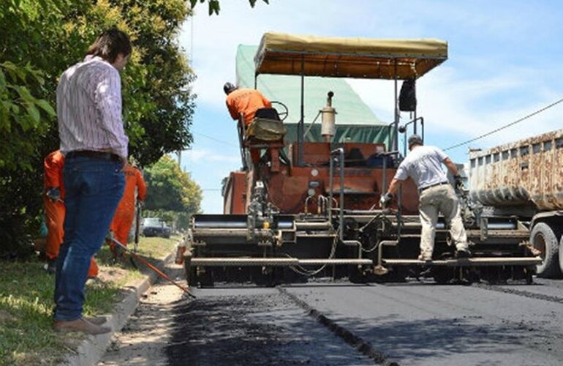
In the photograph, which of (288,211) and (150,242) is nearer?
(288,211)

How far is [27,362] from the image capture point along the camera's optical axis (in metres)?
3.79

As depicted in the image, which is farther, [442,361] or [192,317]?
[192,317]

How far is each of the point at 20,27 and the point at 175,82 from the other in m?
7.91

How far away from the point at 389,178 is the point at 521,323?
4.17 metres

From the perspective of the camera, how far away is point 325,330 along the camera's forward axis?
5.59 meters

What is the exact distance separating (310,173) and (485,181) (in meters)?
7.25

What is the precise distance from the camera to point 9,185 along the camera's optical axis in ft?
37.0

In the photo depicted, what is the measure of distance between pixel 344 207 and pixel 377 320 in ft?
11.2

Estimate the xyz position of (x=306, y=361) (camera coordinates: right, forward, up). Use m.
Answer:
(0.15, 4.37, -1.04)

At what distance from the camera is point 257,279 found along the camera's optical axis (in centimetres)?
861

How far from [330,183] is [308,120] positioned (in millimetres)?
4319

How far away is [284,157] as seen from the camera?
370 inches

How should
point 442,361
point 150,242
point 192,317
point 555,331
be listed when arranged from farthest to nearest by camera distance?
point 150,242 > point 192,317 > point 555,331 > point 442,361

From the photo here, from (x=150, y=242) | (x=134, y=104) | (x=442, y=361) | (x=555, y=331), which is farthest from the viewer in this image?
(x=150, y=242)

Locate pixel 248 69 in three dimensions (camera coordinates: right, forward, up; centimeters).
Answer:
(-76, 1756, 265)

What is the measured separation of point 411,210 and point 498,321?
408cm

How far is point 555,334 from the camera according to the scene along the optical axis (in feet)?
16.9

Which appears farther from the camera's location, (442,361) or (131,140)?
(131,140)

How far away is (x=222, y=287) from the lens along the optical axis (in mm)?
8680

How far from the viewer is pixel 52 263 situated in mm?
8977

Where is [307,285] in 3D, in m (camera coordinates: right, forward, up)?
(0.33, 9.48, -1.29)

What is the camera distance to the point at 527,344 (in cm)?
475
